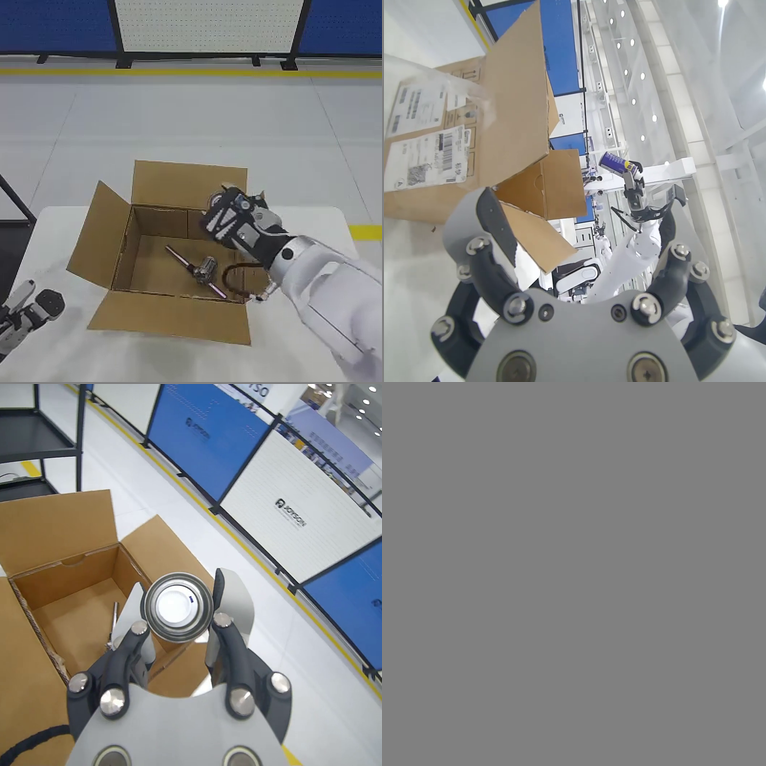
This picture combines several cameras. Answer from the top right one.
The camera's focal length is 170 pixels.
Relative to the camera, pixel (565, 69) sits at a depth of 100.9 inches.
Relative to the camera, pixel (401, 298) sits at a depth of 9.6 inches.
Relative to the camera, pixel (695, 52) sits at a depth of 154.2 inches.
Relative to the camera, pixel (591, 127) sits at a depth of 243.9 inches.
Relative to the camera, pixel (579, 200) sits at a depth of 19.9 inches.
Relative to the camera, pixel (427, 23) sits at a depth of 43.4 inches.
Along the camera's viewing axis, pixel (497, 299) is 2.5 inches out.
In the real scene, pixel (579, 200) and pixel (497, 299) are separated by 17.4 inches, point to point.
